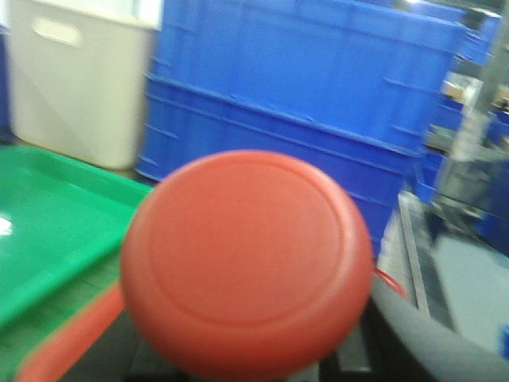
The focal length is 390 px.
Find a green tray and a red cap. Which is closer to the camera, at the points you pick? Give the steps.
Green tray: at (67, 210), depth ≈ 49.3 cm
Red cap: at (246, 270), depth ≈ 7.0 cm
Compare the depths: 7.0 < 49.3
Closer to the camera: red cap
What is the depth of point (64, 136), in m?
0.635
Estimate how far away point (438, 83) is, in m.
0.485
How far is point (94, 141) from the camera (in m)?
0.624
